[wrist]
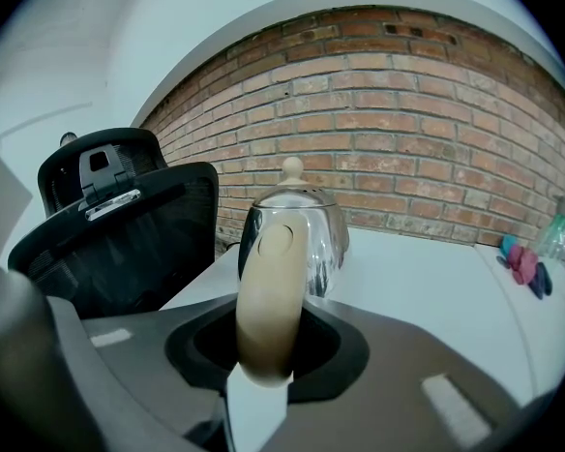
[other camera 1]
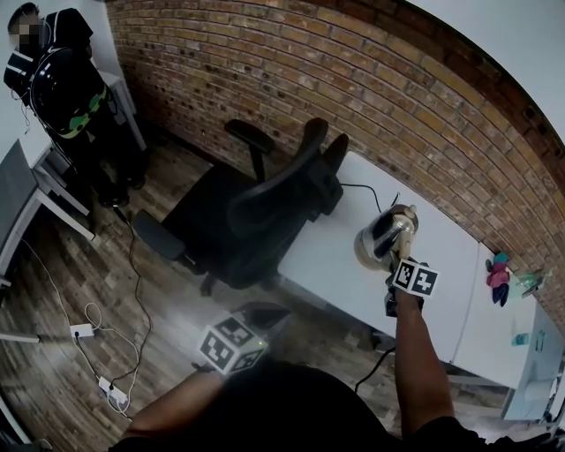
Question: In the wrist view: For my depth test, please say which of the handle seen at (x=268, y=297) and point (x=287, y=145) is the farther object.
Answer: point (x=287, y=145)

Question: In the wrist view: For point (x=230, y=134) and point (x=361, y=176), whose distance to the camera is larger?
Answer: point (x=230, y=134)

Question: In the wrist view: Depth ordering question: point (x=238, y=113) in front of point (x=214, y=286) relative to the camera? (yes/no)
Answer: no

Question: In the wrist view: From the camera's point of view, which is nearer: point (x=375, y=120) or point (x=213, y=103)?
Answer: point (x=375, y=120)

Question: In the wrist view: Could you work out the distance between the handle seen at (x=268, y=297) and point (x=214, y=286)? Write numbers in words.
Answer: two hundred eighty-seven millimetres

